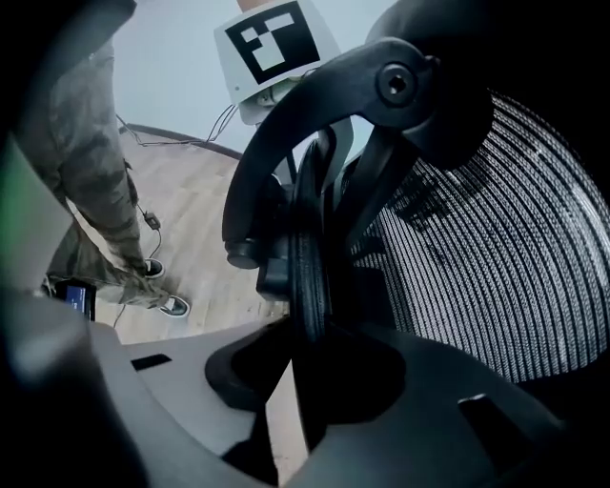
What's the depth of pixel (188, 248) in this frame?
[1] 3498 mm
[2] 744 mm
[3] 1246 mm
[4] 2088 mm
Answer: 2
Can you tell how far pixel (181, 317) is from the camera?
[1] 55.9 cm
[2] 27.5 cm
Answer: 1
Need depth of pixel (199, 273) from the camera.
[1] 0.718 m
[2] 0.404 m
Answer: 1
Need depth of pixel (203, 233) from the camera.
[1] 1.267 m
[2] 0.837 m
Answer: 2
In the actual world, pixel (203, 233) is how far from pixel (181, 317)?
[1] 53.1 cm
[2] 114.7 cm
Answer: 1
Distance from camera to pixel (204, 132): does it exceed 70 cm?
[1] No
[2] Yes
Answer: 2
